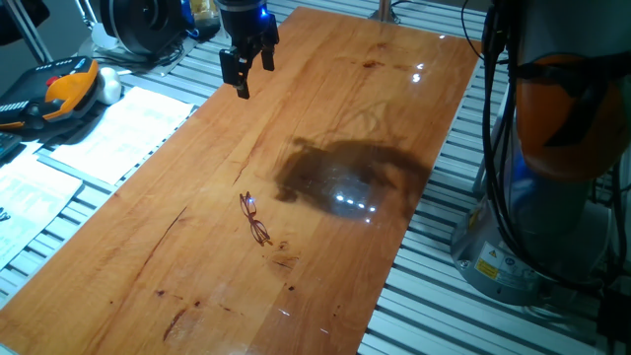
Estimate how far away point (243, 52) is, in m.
0.750
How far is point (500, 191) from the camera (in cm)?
68.7
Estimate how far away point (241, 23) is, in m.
0.711
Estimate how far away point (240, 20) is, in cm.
70.7
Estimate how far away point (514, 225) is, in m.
0.670
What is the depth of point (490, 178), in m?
0.715
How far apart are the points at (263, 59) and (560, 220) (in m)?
0.566
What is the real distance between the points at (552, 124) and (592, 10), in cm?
11.7
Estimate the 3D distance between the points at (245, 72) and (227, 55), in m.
0.054
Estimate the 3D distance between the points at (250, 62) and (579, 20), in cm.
49.1
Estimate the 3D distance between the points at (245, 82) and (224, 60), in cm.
5.9
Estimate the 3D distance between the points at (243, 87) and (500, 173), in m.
0.446
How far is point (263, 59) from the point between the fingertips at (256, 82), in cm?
4.8
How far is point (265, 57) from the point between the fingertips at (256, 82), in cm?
5.0
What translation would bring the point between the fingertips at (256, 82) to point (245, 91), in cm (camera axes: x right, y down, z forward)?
-1.5, 2.5, -4.4
